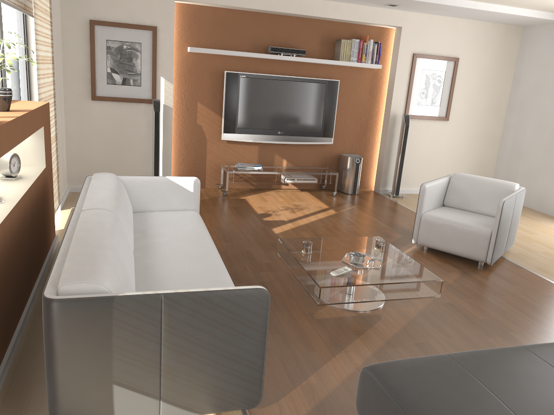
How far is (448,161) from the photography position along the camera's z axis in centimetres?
724

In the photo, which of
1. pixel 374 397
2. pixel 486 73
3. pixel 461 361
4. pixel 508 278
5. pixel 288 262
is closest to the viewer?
pixel 374 397

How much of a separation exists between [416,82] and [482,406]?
5.58m

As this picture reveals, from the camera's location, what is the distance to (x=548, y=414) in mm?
1883

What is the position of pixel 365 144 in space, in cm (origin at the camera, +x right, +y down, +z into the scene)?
(130, -93, 705)

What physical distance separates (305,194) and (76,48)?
3.34 m

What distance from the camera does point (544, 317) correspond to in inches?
138

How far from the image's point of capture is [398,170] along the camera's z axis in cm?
678

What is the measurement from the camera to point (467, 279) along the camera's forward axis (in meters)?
4.08

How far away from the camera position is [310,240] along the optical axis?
12.6 ft

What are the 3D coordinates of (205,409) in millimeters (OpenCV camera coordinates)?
(-321, 908, 2151)

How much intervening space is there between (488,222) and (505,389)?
274 cm

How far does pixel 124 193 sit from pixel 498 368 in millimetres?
2742

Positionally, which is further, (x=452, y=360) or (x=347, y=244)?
(x=347, y=244)

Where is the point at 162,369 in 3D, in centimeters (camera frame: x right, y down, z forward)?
(-49, 69, 203)

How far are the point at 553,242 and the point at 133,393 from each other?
4.94 meters

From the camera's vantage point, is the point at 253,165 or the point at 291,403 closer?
the point at 291,403

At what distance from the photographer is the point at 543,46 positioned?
6.63 meters

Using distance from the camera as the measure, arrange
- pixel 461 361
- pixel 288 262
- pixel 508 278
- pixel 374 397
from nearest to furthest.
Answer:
pixel 374 397 → pixel 461 361 → pixel 288 262 → pixel 508 278

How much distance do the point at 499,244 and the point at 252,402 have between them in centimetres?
307

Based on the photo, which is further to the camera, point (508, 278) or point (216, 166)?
point (216, 166)

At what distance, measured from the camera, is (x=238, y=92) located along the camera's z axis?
6217mm

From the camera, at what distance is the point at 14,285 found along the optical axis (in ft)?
8.78
